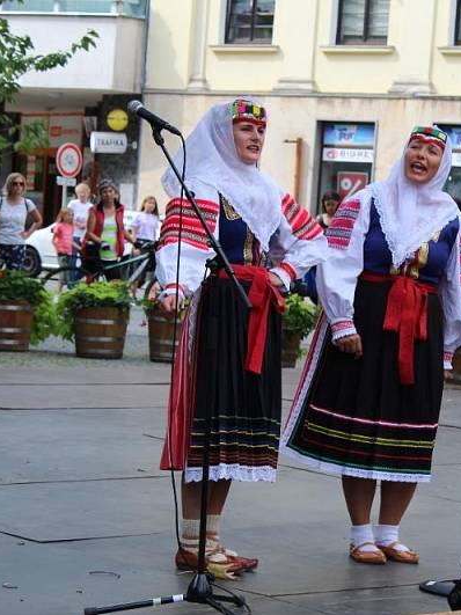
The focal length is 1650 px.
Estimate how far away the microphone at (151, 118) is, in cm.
593.0
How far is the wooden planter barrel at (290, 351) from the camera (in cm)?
1589.1
